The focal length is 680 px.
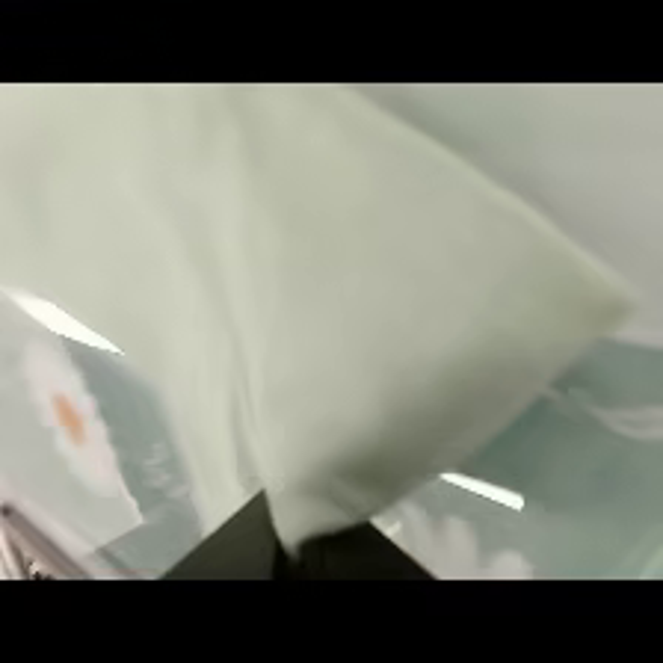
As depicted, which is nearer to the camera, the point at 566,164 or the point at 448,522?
the point at 566,164

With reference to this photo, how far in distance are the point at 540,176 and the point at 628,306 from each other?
39 millimetres

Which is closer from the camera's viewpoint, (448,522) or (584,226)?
(584,226)

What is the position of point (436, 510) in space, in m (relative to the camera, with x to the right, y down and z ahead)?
(0.054, 0.051, 0.245)

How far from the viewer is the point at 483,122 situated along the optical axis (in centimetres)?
17.4

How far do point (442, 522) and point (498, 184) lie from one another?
12.3 centimetres

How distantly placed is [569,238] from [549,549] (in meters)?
0.101

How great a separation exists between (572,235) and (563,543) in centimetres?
9.8

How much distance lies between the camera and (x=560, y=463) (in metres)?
0.197

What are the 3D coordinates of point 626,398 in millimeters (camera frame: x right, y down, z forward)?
(88, 8, 176)

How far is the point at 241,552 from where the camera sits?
14.1 cm

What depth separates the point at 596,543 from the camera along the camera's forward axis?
0.665 ft

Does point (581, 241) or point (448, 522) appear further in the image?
point (448, 522)

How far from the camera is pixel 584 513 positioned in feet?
0.657

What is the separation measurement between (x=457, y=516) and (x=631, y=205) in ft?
0.407

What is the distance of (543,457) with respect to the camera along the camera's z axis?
0.200 metres

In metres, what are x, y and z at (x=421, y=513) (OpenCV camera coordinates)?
(0.049, 0.054, 0.250)

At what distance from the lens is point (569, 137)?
15.7 centimetres

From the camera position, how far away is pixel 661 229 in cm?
15.2

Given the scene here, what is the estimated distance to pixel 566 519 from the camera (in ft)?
0.674

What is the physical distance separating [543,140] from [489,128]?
16mm
